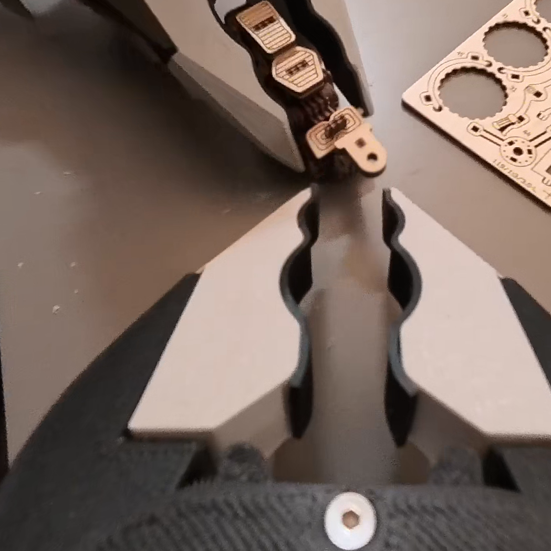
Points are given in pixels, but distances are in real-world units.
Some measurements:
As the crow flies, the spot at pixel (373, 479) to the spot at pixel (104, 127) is 0.20 metres.
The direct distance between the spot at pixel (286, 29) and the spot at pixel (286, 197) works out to 0.07 metres.
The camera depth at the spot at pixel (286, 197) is 0.19 metres.
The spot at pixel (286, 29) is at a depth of 0.16 metres.
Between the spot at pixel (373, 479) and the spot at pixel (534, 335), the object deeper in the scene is the spot at pixel (373, 479).
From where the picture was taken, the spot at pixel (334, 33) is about 0.16 metres away.
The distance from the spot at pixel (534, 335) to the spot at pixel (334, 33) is 0.14 metres.
